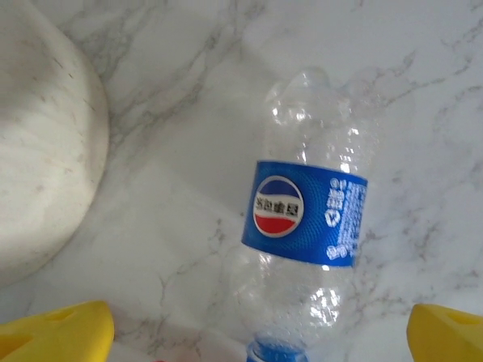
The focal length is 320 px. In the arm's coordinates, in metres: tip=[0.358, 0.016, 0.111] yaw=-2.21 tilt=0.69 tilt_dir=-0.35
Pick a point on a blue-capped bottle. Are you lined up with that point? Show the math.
Blue-capped bottle: pixel (290, 269)
Spot straight below the gripper: (289, 301)
Offset right in the image ≈ 0.001 m
Offset up in the image ≈ 0.015 m
Image right, in the arm's axes = (cos(yaw), sin(yaw)) = (cos(-2.21), sin(-2.21)) = (-0.597, -0.803)
Image up, in the arm's axes = (-sin(yaw), cos(yaw)) = (0.803, -0.597)
Move = offset right × image right + offset up × image up = 0.001 × (-0.597, -0.803) + 0.015 × (0.803, -0.597) = (0.011, -0.010) m
New position = tip + move = (0.358, 0.016) + (0.011, -0.010) = (0.369, 0.006) m
Distance to move = √(0.011² + (-0.010)²) = 0.015 m
Lined up (within 0.02 m)? 0.015 < 0.02, so yes
